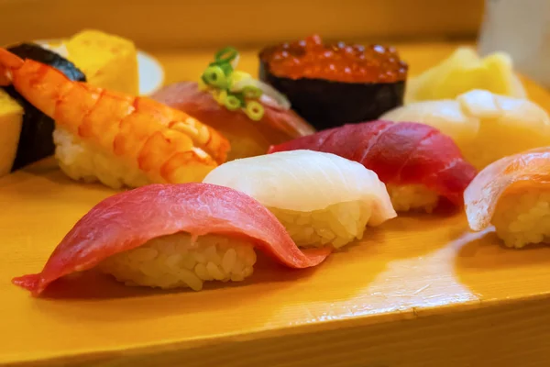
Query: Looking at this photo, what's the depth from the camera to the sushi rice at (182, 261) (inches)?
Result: 8.2 inches
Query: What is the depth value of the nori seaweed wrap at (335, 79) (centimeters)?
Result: 28.2 centimeters
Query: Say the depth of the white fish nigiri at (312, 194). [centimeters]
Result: 22.2 centimeters
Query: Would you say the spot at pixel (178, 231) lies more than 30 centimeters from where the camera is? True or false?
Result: false
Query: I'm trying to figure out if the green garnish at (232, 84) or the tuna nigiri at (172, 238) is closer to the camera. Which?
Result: the tuna nigiri
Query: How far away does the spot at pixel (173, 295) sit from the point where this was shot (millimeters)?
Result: 208 millimeters
